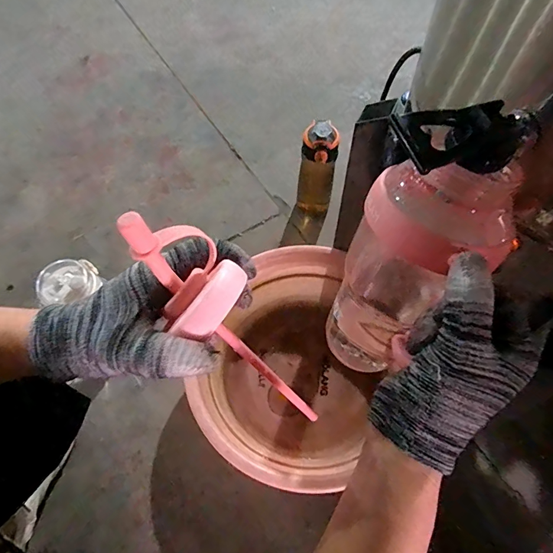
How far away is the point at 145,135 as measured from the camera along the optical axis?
0.962 metres

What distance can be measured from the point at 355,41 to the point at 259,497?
119.1 centimetres

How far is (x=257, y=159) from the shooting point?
0.942 metres

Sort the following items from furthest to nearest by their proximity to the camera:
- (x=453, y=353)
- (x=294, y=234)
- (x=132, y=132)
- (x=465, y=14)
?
1. (x=132, y=132)
2. (x=294, y=234)
3. (x=465, y=14)
4. (x=453, y=353)

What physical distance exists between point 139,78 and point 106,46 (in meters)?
0.200

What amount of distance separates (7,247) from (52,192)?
0.497ft

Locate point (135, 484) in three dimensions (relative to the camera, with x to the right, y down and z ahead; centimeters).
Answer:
(-21.9, 32.2, 60.5)

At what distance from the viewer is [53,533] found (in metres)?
0.565

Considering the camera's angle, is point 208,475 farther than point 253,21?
No

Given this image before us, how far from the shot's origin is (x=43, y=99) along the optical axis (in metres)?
1.058

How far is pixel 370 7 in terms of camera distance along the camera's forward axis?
3.976 feet

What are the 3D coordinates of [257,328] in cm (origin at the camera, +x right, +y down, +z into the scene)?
(-3.4, 9.3, 70.4)

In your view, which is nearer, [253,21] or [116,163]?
[116,163]

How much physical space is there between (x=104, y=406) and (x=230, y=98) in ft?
2.700

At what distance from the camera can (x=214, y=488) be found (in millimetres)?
604

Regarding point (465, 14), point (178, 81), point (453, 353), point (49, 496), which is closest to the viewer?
point (453, 353)

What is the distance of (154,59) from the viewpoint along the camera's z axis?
3.739 ft

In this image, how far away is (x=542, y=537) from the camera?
57.1cm

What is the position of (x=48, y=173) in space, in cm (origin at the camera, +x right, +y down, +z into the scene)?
(-52.0, -23.4, 89.8)

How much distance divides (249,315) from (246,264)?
0.448 metres

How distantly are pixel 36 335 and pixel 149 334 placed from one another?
0.077m

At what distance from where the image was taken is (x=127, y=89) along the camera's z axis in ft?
3.467

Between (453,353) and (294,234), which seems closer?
(453,353)
